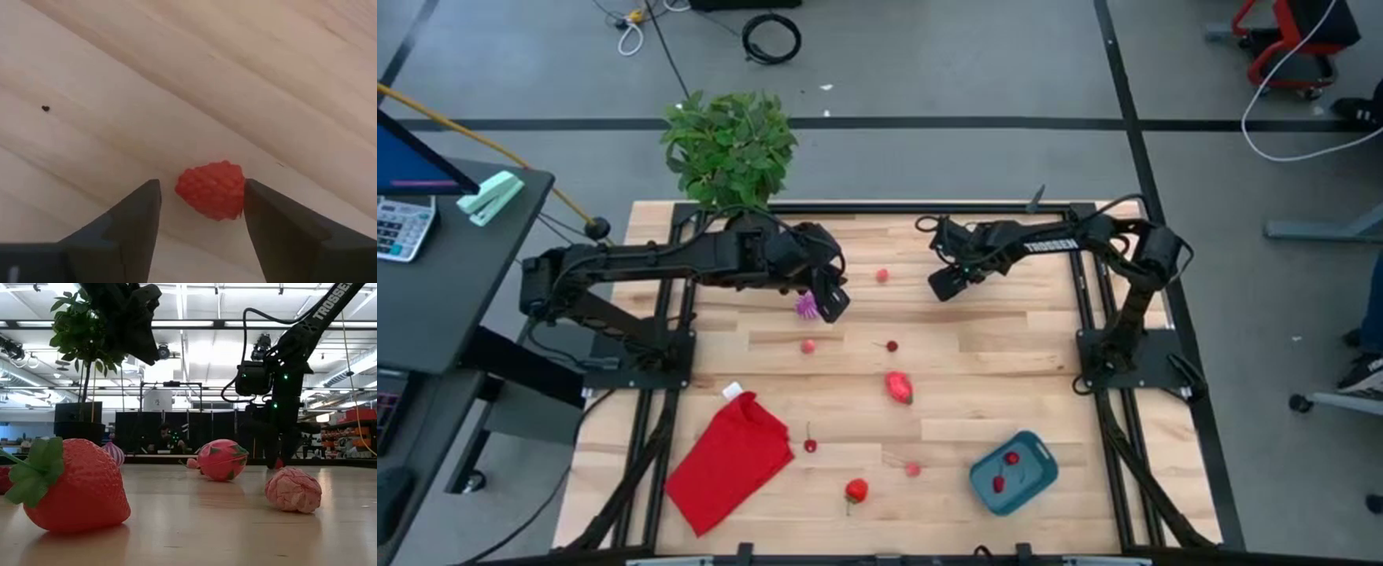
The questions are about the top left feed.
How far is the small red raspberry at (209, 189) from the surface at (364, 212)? 3.1 inches
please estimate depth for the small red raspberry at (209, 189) 3.8 inches
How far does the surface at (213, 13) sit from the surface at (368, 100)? 3.2 inches
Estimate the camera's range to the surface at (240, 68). 4.3 inches
